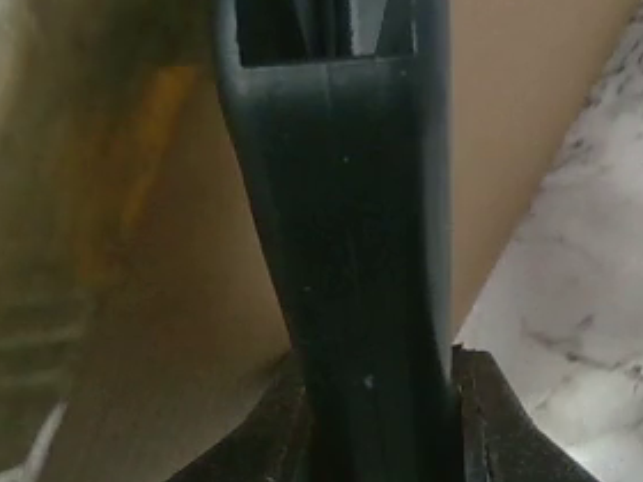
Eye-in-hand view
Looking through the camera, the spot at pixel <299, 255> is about 7.3 centimeters away.
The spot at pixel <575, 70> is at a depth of 20.0 centimeters.
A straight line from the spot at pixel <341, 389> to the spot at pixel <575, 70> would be 13.6 centimeters long.
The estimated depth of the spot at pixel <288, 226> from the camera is 7.1 centimeters.
